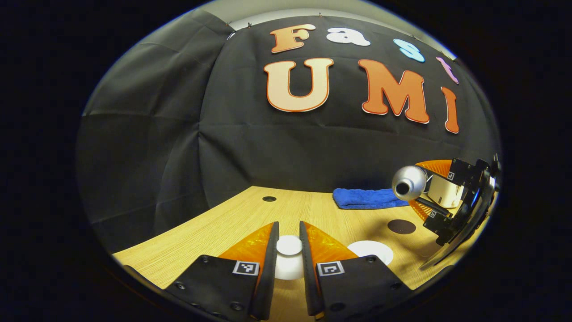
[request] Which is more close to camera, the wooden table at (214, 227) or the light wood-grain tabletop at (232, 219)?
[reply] the wooden table
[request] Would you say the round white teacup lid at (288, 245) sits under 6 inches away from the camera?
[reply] yep
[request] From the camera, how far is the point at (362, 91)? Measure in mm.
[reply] about 480 millimetres
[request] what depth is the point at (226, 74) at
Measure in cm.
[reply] about 56 centimetres
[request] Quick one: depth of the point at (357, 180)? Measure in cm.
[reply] about 59 centimetres
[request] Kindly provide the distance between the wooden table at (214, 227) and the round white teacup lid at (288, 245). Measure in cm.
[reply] about 29 centimetres
